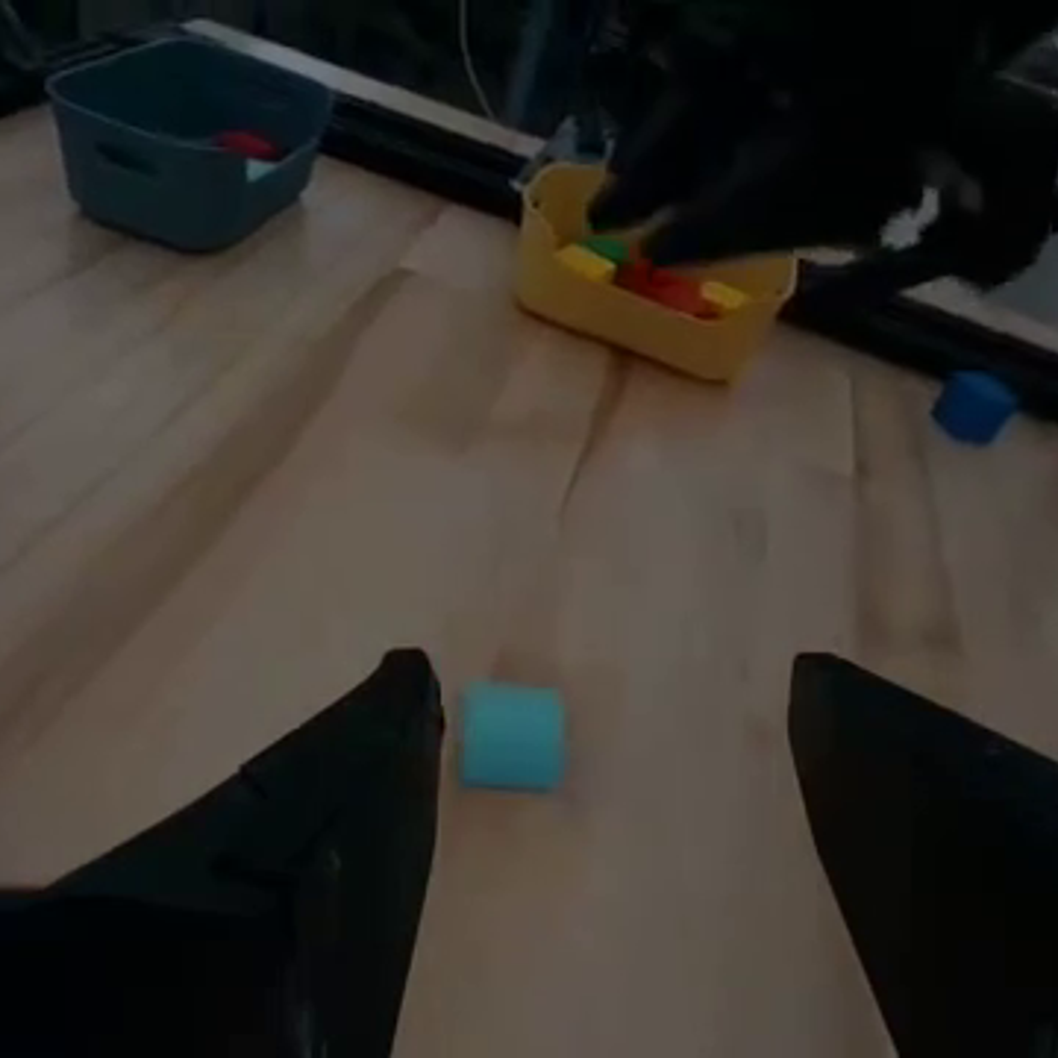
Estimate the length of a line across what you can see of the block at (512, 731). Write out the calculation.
Physical size: about 3.2 cm
Opposite edges: (512, 683), (512, 789)
Size in pixels = 789 - 683 = 106 px
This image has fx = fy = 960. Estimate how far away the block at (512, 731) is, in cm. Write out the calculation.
Depth = focal length * physical size / size in pixels = 960 * 3.2 / 106 = 29.0 cm
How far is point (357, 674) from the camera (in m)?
0.312
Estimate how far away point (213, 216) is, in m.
0.476
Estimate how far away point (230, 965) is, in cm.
5.0
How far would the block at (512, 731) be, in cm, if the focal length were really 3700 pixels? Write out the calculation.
Depth = focal length * physical size / size in pixels = 3700 * 3.2 / 106 = 111.7 cm
